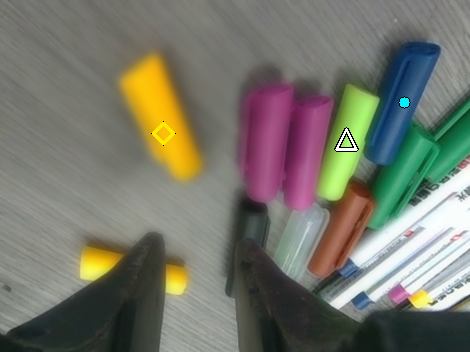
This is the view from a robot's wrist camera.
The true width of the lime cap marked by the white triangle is 1.2 cm.
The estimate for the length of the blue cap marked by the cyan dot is 4.1 cm.
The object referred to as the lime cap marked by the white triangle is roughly 4.1 cm long.
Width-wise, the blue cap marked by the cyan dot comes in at 1.3 cm.
